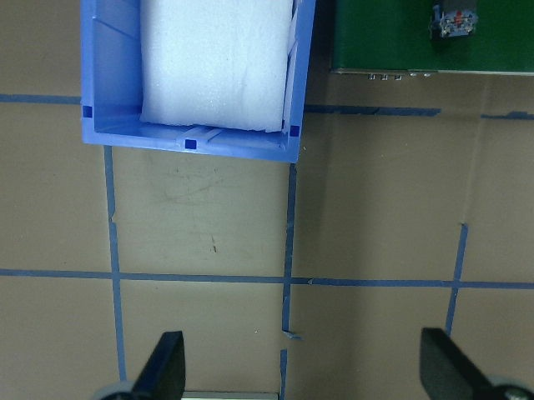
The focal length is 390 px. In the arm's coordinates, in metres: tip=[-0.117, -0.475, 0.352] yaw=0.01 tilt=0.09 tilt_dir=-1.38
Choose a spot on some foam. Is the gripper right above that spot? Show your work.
Foam: pixel (214, 53)
Spot straight below the gripper: (275, 190)
Gap right in the picture ~ -0.068 m
Gap up in the picture ~ 0.167 m
Picture right, in the arm's axes = (cos(yaw), sin(yaw)) = (cos(0.01), sin(0.01)) = (1.000, 0.010)
Picture up, in the arm's axes = (-sin(yaw), cos(yaw)) = (-0.010, 1.000)
Move = gap right * picture right + gap up * picture up = -0.068 * (1.000, 0.010) + 0.167 * (-0.010, 1.000) = (-0.070, 0.166) m
Target = tip + move = (-0.117, -0.475) + (-0.070, 0.166) = (-0.187, -0.309) m
Distance to move = sqrt((-0.070)**2 + 0.166**2) = 0.180 m
Lined up (within 0.02 m)? 0.180 >= 0.02, so no
